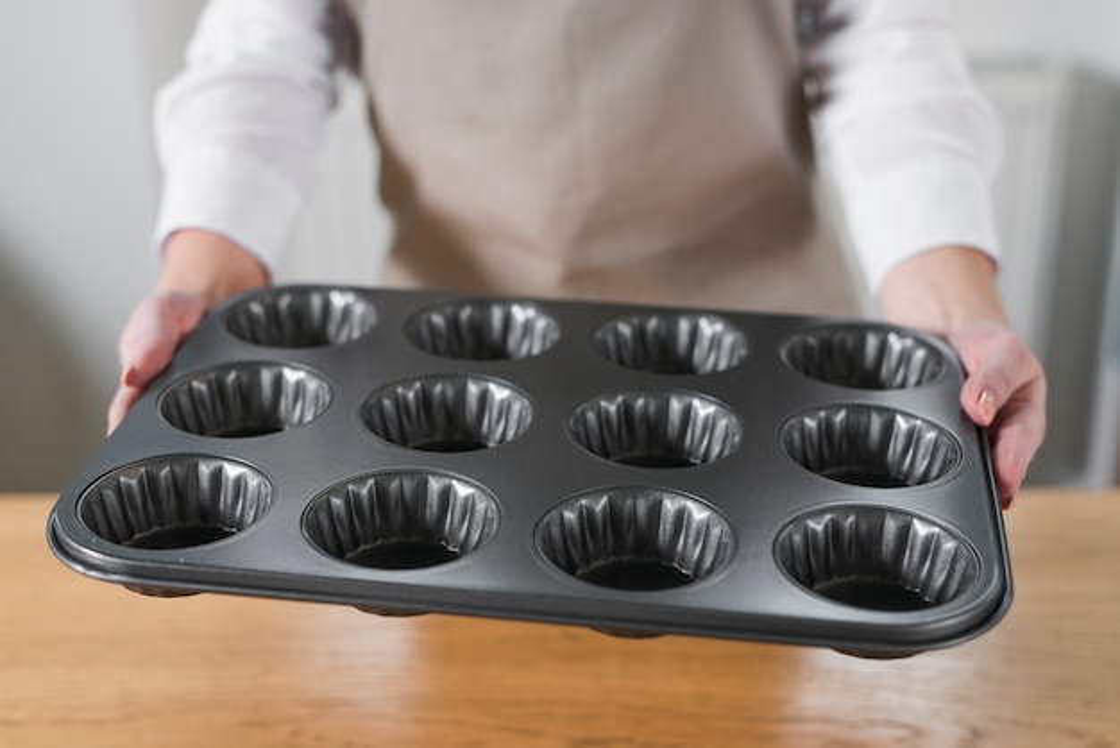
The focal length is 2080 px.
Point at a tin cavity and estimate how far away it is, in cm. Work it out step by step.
Pixel: (875, 559)
Edges: (775, 544), (977, 571)
Span in pixels = √((977 - 775)² + (571 - 544)²) = 204 px
Physical span ≈ 7.3 cm
Distance = focal length · physical span / span in pixels = 2080 · 7.3 / 204 = 74.4 cm
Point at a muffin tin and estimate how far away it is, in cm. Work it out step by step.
Pixel: (557, 473)
Edges: (99, 451), (993, 494)
Span in pixels = √((993 - 99)² + (494 - 451)²) = 895 px
Physical span ≈ 33.4 cm
Distance = focal length · physical span / span in pixels = 2080 · 33.4 / 895 = 77.6 cm
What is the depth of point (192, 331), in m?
0.868
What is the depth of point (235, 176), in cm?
96.8
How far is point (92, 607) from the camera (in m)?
0.832
